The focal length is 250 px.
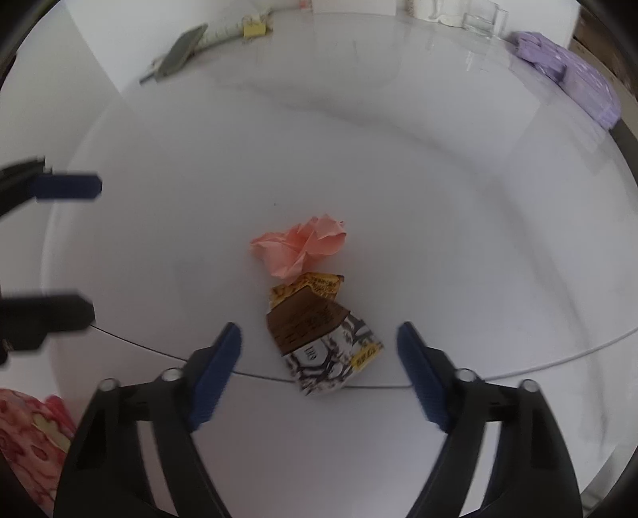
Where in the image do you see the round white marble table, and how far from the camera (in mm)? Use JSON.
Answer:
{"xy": [458, 238], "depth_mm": 147}

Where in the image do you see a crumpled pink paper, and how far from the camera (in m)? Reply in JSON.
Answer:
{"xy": [302, 248], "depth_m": 0.135}

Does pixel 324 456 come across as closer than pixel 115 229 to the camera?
Yes

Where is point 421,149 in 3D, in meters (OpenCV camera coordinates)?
(0.085, -0.093, 0.174)

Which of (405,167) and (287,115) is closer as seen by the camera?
(405,167)

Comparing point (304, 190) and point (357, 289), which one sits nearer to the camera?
point (357, 289)

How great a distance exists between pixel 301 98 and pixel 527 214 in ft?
0.78

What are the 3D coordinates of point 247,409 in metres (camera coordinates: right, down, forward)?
(-0.043, 0.090, 0.126)

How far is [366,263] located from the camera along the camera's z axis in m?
0.15

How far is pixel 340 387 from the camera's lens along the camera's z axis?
0.12m

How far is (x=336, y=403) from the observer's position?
12.4 cm

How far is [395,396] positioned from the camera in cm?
12.2

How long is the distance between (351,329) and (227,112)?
0.805 feet

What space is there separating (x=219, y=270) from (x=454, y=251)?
0.16m

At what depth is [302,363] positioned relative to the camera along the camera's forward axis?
0.397ft

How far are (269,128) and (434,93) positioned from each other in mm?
184

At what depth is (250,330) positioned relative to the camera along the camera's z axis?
14.2 cm

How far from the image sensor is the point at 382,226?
15.5 centimetres

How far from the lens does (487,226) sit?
14.8cm
